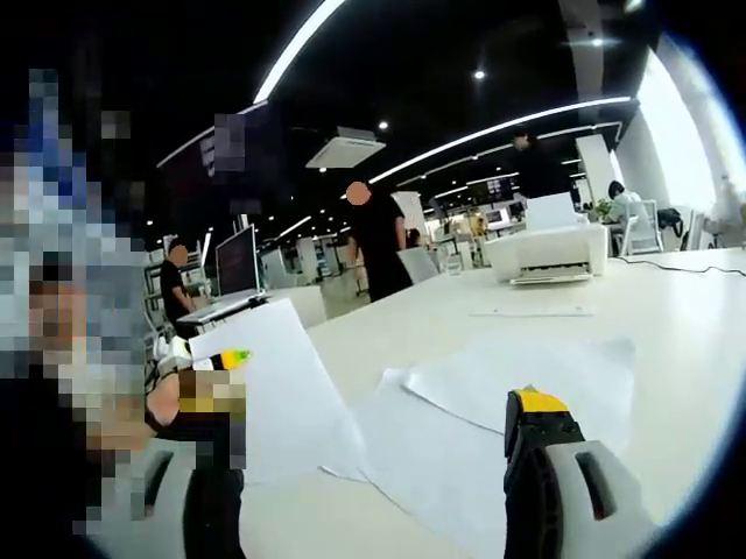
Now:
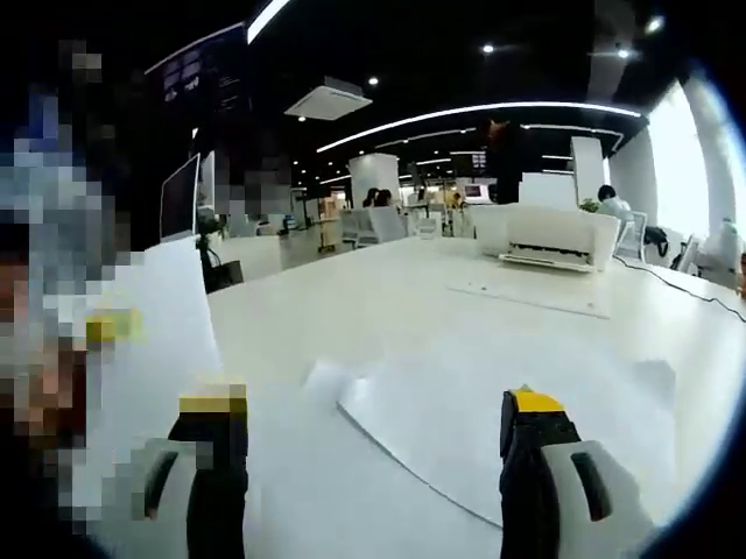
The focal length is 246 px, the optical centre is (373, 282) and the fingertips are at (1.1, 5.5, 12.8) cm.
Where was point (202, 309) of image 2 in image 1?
[304, 341]
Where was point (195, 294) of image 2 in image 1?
[296, 332]
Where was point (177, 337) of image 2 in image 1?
[288, 359]
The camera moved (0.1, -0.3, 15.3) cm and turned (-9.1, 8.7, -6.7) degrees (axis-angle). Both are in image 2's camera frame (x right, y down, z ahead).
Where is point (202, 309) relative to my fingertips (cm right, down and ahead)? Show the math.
Same point in image 1: (304, 341)
Lens distortion: too large to triangulate
Depth: about 19.4 cm
Right of the camera: about -16.6 cm
Down from the camera: about 2.6 cm
From the fingertips = (right, down, depth) - fingertips = (-16.6, 2.6, 19.4) - (1.1, 5.5, 12.8) = (-17.7, -2.9, 6.6) cm
Between the fingers? no
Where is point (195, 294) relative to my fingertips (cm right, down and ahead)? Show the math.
Same point in image 1: (296, 332)
Lens distortion: too large to triangulate
Depth: about 19.8 cm
Right of the camera: about -17.8 cm
Down from the camera: about 1.1 cm
From the fingertips = (right, down, depth) - fingertips = (-17.8, 1.1, 19.8) - (1.1, 5.5, 12.8) = (-18.9, -4.4, 7.0) cm
Between the fingers? no
